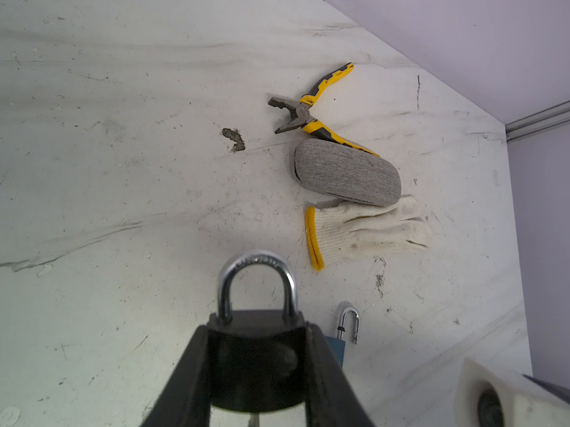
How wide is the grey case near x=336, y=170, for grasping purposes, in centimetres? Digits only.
6.0
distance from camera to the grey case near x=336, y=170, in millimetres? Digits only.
315
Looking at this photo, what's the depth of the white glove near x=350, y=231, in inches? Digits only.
12.9
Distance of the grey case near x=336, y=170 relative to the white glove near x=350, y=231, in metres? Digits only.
0.073
